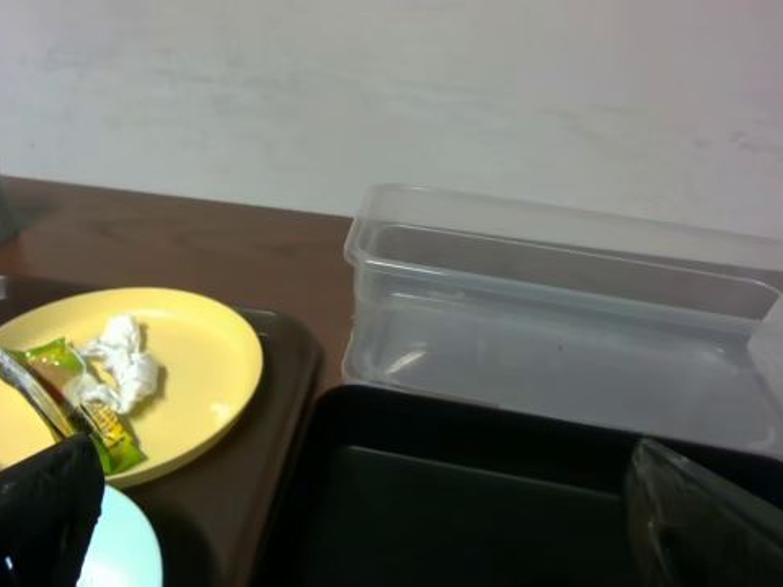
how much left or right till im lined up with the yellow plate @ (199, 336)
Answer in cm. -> Left by 11.5 centimeters.
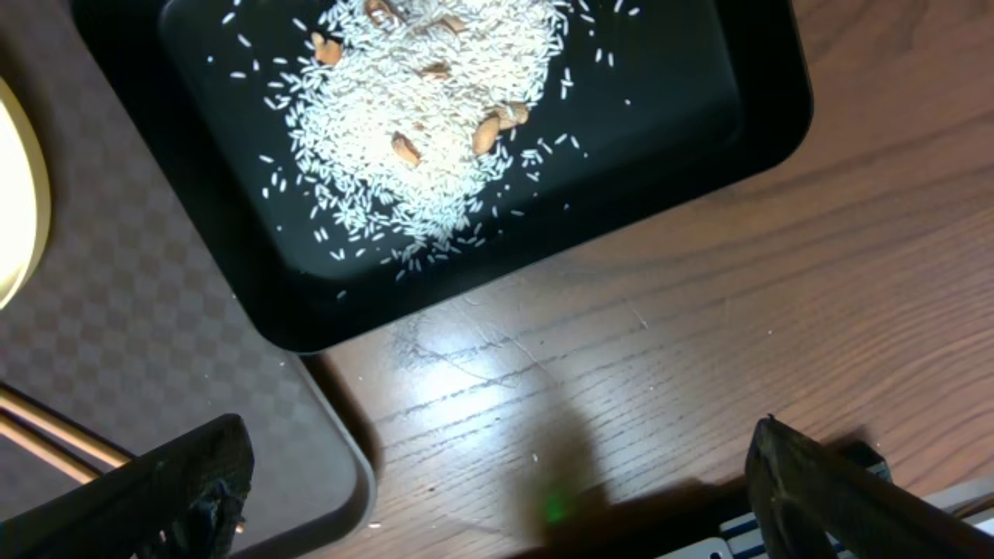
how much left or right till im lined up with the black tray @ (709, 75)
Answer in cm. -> Right by 10.6 centimeters.
